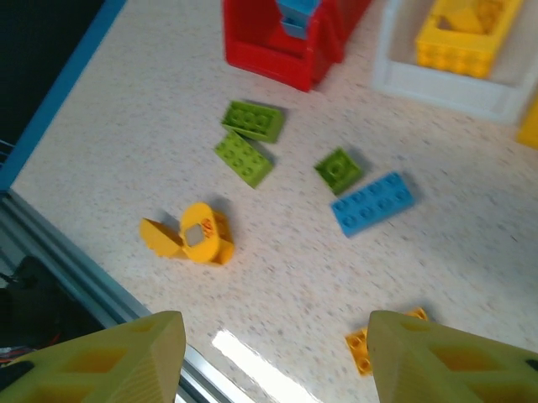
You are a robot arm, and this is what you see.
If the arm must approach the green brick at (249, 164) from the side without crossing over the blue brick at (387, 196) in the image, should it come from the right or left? left
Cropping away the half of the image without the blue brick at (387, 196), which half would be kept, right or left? right
